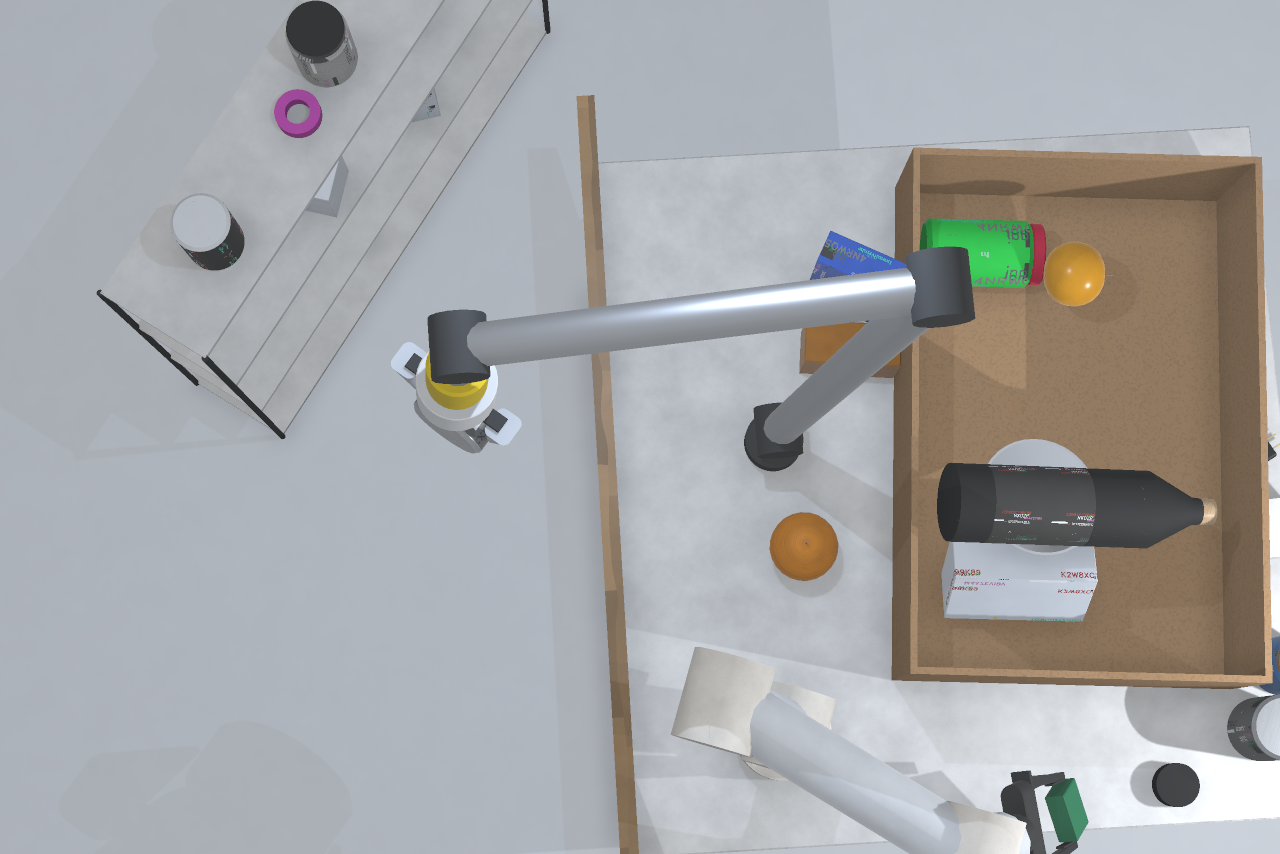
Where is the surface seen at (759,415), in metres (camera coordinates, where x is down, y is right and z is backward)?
(-0.013, 0.137, -2.521)

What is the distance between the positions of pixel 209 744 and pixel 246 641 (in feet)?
0.54

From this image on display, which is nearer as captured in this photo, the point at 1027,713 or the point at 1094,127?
the point at 1027,713

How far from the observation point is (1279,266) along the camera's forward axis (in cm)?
346.7

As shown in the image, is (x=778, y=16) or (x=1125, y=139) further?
(x=778, y=16)

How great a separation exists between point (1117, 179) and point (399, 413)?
4.196 ft

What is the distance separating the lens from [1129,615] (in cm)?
259.7

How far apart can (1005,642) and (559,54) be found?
4.507 ft

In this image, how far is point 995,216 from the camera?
2.67 m

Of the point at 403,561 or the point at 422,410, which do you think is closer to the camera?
the point at 422,410

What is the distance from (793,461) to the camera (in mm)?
2598

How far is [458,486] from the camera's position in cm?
340.1

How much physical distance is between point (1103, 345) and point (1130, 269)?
101 mm

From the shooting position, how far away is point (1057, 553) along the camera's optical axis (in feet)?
8.19

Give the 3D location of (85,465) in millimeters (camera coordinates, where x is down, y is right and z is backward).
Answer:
(60, -860, -3402)

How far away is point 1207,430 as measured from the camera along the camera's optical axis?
2633mm

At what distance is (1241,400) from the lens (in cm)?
254.5
